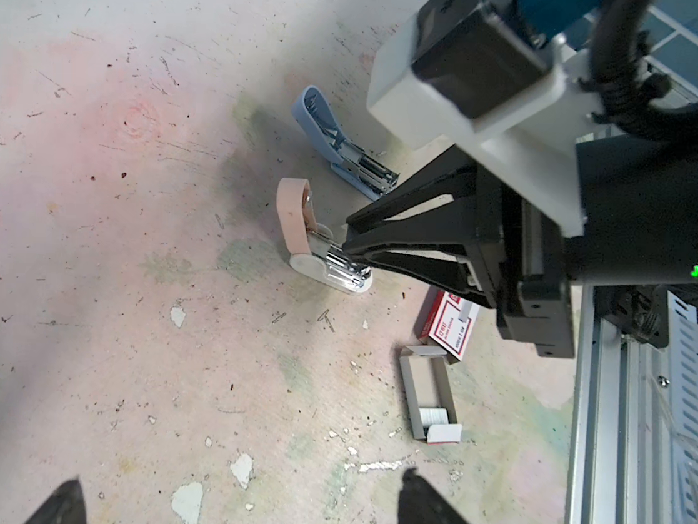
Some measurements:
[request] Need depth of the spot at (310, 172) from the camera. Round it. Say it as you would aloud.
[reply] thirty-four centimetres
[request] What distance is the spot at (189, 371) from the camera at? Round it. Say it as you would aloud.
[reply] twenty-four centimetres
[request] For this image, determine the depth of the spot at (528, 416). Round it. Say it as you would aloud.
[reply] thirty-seven centimetres
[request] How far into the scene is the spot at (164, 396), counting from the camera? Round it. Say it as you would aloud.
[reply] twenty-three centimetres
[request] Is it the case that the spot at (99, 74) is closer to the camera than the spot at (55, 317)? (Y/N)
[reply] N
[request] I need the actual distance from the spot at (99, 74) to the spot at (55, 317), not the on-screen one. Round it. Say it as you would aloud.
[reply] eighteen centimetres
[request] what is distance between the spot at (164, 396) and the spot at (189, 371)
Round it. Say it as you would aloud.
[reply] two centimetres
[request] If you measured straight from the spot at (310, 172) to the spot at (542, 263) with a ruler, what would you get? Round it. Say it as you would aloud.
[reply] twenty centimetres
